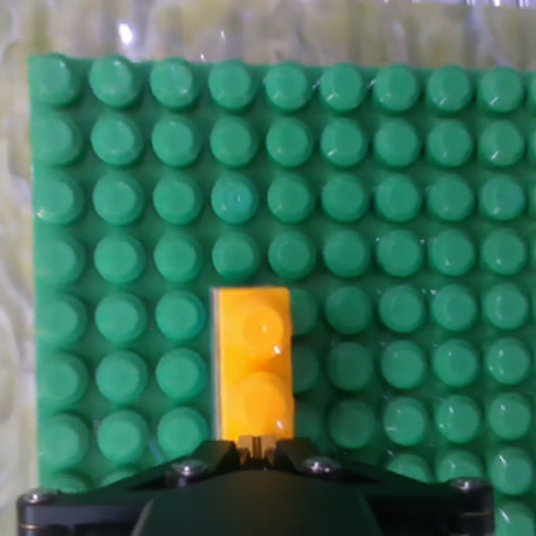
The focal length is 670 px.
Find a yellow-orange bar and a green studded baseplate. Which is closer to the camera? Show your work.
Yellow-orange bar: pixel (252, 310), depth ≈ 27.6 cm
Green studded baseplate: pixel (444, 195), depth ≈ 38.7 cm
Depths: 27.6 < 38.7
Closer to the camera: yellow-orange bar
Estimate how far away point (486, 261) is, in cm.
39.3
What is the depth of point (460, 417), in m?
0.39
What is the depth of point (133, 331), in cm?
36.1
